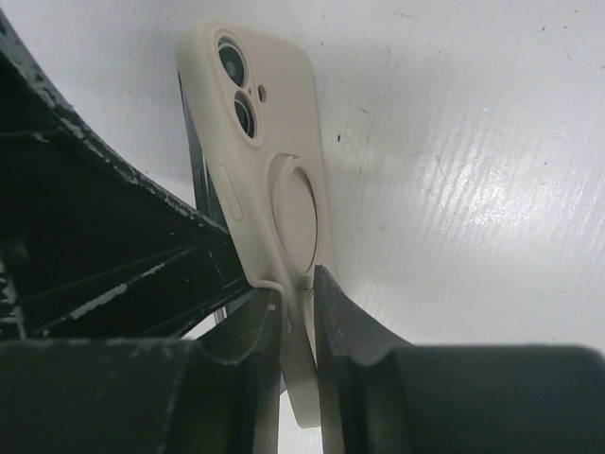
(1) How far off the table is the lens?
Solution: 186 millimetres
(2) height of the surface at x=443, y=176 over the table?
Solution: 0 millimetres
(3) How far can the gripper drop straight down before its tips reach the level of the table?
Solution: 46 millimetres
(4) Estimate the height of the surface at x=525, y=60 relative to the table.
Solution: 0 millimetres
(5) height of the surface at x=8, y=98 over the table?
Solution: 120 millimetres
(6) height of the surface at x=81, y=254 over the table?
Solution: 111 millimetres
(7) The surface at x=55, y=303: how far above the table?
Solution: 118 millimetres
